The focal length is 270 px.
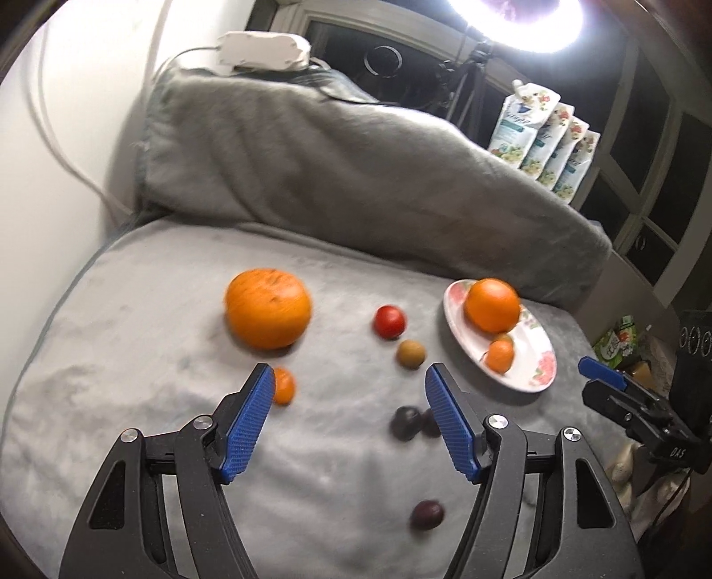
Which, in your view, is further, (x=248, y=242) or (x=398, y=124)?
(x=248, y=242)

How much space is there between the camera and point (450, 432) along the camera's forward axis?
0.081m

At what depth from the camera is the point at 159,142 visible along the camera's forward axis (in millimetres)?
225

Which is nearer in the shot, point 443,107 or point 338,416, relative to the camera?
point 338,416

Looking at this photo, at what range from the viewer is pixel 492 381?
26.5cm

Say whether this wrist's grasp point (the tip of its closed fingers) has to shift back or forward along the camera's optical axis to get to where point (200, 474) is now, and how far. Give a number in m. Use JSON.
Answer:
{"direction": "back", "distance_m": 0.079}

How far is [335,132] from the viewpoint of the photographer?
26.2cm

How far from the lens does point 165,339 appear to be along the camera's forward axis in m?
0.189

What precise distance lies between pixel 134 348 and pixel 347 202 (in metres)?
0.278

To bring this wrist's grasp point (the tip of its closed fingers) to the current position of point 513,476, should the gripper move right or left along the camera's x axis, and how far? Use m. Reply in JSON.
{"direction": "right", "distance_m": 0.042}

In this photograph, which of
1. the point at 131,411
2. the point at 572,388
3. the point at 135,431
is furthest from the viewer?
the point at 572,388

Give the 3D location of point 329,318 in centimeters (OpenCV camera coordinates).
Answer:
(-2.1, 2.2, 26.9)

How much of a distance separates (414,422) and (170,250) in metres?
0.307

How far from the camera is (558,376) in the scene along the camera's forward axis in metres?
0.303

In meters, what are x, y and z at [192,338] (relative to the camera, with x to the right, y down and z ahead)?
(-0.133, 0.036, 0.201)

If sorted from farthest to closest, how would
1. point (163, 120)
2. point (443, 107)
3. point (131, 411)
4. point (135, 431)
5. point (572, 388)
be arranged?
point (443, 107) > point (572, 388) > point (163, 120) > point (131, 411) > point (135, 431)

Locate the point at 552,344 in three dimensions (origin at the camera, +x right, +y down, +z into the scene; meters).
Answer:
(0.336, 0.080, 0.360)

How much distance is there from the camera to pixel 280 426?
0.175 m

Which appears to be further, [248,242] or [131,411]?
[248,242]

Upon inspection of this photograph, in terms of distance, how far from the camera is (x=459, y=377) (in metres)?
0.259

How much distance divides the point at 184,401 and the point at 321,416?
10.4 cm

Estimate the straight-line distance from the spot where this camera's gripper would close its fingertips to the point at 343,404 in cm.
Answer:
9.0

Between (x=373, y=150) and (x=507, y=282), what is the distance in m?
0.321

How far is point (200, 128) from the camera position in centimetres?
24.7

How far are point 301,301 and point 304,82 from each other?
0.827 ft

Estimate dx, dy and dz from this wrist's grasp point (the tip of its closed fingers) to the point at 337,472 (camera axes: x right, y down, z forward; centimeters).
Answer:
(-0.9, 8.6, 2.8)

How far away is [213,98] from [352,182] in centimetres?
20.3
